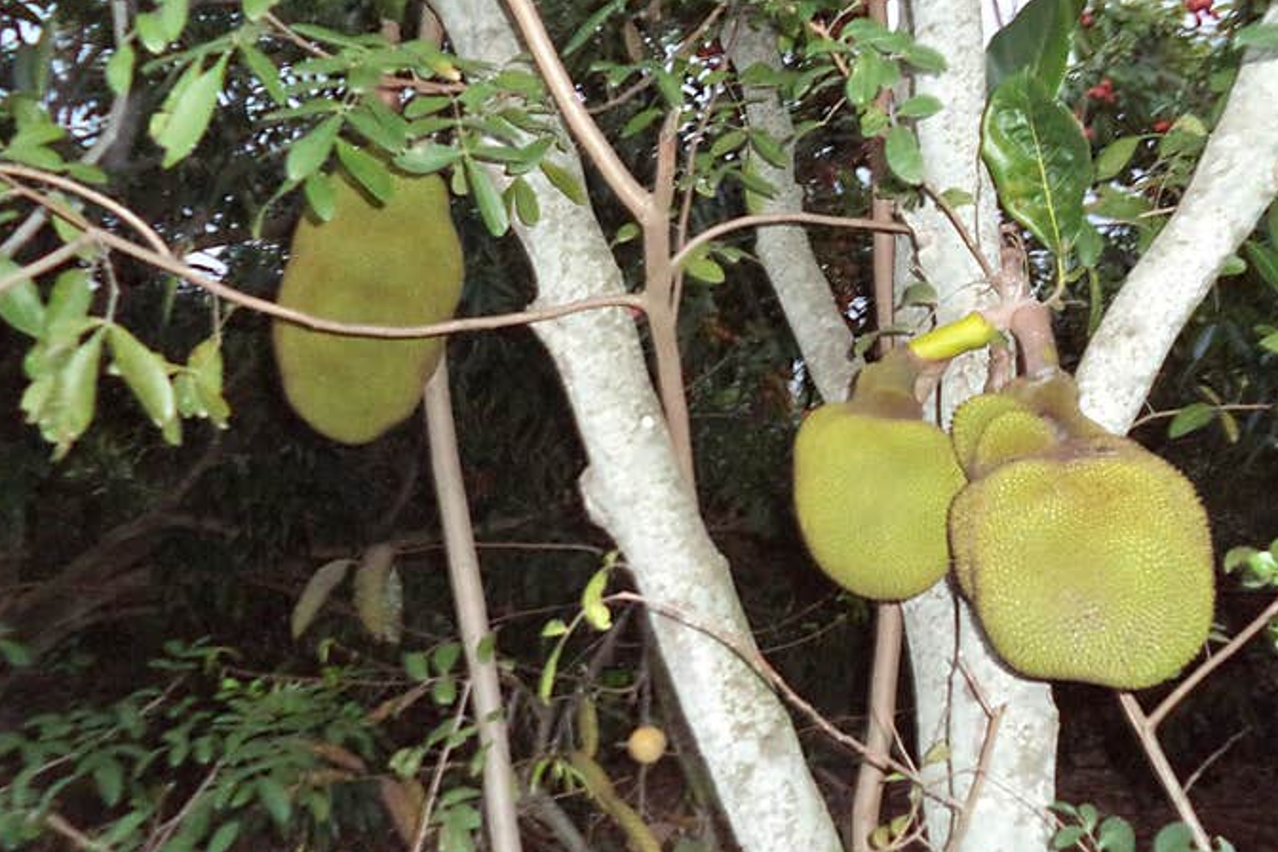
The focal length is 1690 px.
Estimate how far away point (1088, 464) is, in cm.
158.8
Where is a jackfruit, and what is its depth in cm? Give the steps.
Pixel: (1079, 542)
Edge pixels: (976, 402), (1166, 676)
Apparent span = sqrt((1166 - 976)^2 + (676 - 402)^2) = 333 px
Physical span ≈ 31.0 cm
Distance = focal length * physical span / apparent span = 1690 * 31.0 / 333 = 157.3 cm
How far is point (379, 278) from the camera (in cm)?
225.0
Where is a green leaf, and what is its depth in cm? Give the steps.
Pixel: (1037, 160)
Edge pixels: (1010, 78), (1062, 253)
Apparent span = sqrt((1062 - 1010)^2 + (253 - 78)^2) = 183 px
Physical span ≈ 17.8 cm
Distance = focal length * physical span / apparent span = 1690 * 17.8 / 183 = 164.4 cm
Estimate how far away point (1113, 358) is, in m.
1.75
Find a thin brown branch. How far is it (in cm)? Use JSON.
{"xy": [487, 729], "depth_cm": 190.4}
